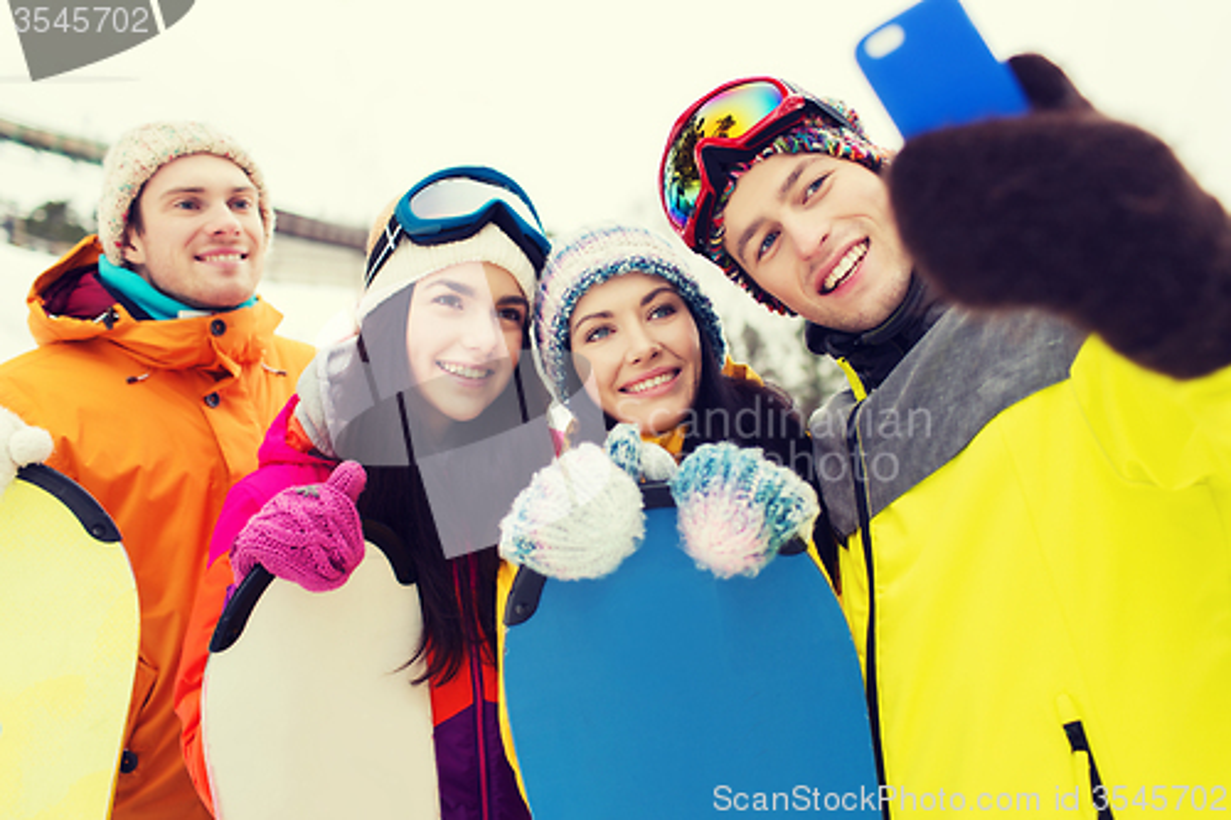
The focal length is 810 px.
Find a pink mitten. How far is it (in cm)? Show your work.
Location: (306, 533)
Opposite edges: (235, 577), (365, 483)
Size in the image = √((365 - 235)² + (577 - 483)²) = 160 px
Physical size ≈ 12.0 cm
Distance = focal length × physical size / size in the image = 810 × 12.0 / 160 = 60.8 cm
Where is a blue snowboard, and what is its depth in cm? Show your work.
Location: (685, 688)
Opposite edges: (503, 668), (862, 712)
Size in the image = √((862 - 503)² + (712 - 668)²) = 362 px
Physical size ≈ 26.7 cm
Distance = focal length × physical size / size in the image = 810 × 26.7 / 362 = 59.7 cm
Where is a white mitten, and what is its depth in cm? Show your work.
Location: (739, 508)
Opposite edges: (673, 493), (811, 525)
Size in the image = √((811 - 673)² + (525 - 493)²) = 142 px
Physical size ≈ 9.7 cm
Distance = focal length × physical size / size in the image = 810 × 9.7 / 142 = 55.3 cm
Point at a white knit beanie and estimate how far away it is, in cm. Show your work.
Location: (151, 158)
Opposite edges: (99, 200), (242, 148)
Size in the image = √((242 - 99)² + (200 - 148)²) = 152 px
Physical size ≈ 18.2 cm
Distance = focal length × physical size / size in the image = 810 × 18.2 / 152 = 97.0 cm
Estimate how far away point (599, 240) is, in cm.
80.4
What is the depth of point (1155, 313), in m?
0.34
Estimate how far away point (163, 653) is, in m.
0.81
